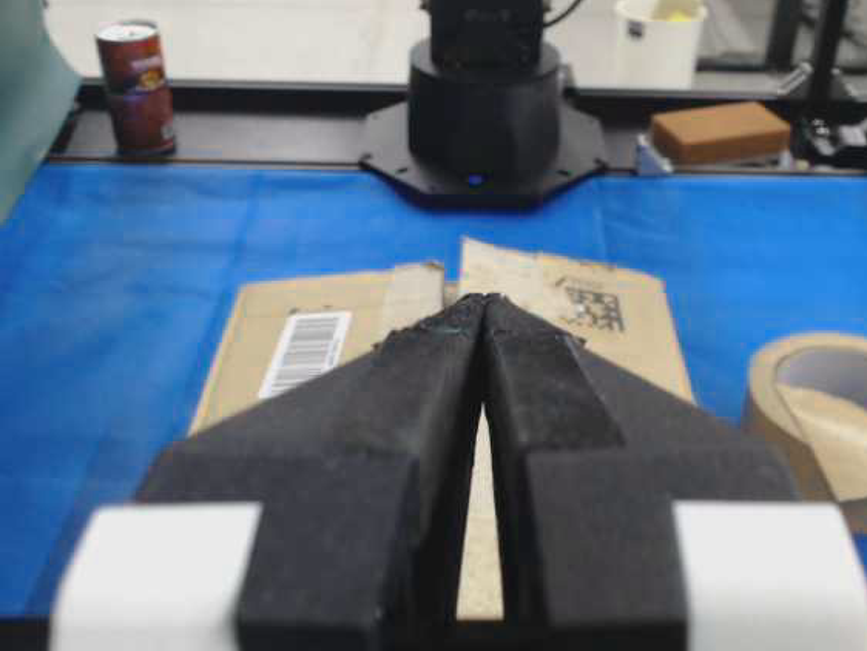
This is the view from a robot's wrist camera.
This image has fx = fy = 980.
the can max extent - 4.5 inches
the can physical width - 2.1 inches
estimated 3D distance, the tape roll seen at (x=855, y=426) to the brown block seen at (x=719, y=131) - 29.8 inches
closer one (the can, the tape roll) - the tape roll
